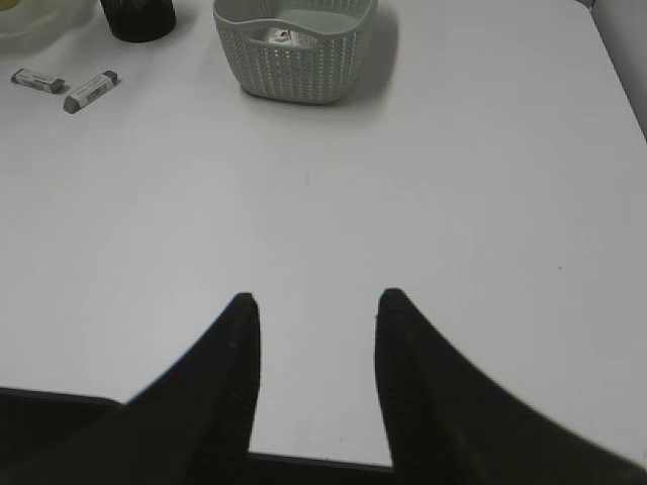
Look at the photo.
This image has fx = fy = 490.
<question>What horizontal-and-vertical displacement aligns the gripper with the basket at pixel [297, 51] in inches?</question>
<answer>left 0.5, then up 1.2</answer>
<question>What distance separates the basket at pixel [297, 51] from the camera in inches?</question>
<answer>17.8</answer>
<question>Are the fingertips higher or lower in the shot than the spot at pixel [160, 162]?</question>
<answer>lower</answer>
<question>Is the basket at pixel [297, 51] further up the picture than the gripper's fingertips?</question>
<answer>yes</answer>
